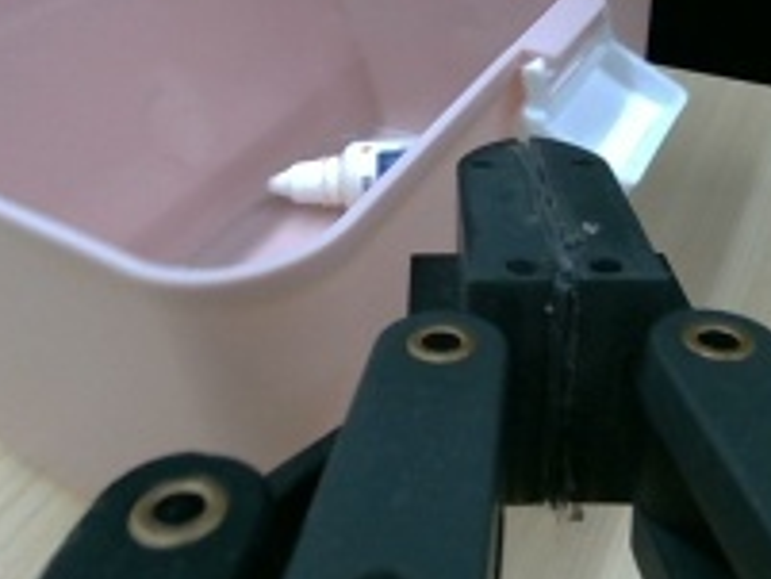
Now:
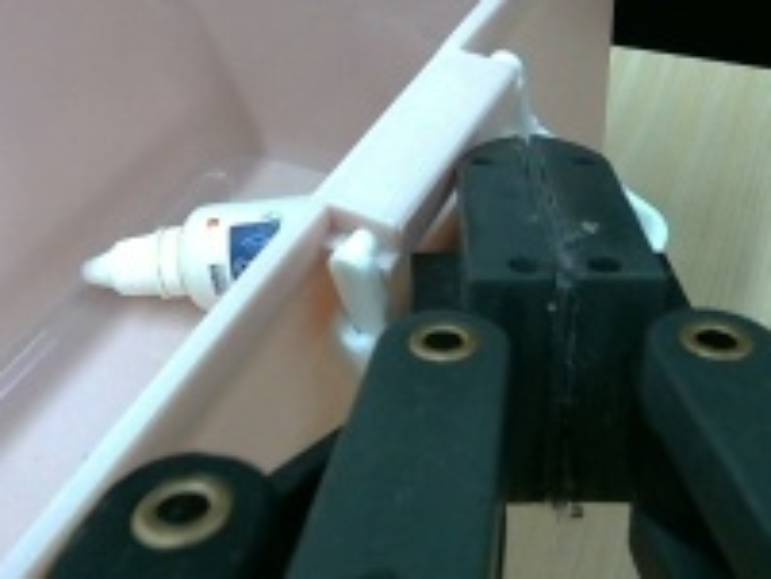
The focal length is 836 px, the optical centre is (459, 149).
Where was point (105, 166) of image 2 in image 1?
[278, 117]
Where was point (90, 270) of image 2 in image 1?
[274, 183]
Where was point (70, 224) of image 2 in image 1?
[253, 154]
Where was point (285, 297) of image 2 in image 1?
[495, 96]
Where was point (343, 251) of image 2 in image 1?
[522, 78]
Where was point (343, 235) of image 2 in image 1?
[521, 74]
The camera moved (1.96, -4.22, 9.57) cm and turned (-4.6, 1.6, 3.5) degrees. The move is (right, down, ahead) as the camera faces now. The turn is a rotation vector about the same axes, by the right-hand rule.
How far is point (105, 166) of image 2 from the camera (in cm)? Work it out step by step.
Match in image 1: (278, 117)
Lens distortion: small
Without the rotation = (278, 117) rotated by (4.6, -1.6, -3.5) degrees = (249, 61)
Parallax in x = 249 - 105 = 144 px
Pixels from centre = 249 - 459 = -210 px
Depth = (focal length * move right - pixels from centre * move ahead) / parallax = (836 * 1.96 - (-210) * 9.57) / 144 = (1638.56 - (-2009.7)) / 144 = 3648.26 / 144 = 25.3 cm
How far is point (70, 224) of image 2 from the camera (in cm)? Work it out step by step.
Match in image 1: (253, 154)
Lens distortion: small
Without the rotation = (253, 154) rotated by (4.6, -1.6, -3.5) degrees = (226, 100)
Parallax in x = 226 - 70 = 156 px
Pixels from centre = 226 - 459 = -233 px
Depth = (focal length * move right - pixels from centre * move ahead) / parallax = (836 * 1.96 - (-233) * 9.57) / 156 = (1638.56 - (-2229.81)) / 156 = 3868.37 / 156 = 24.8 cm
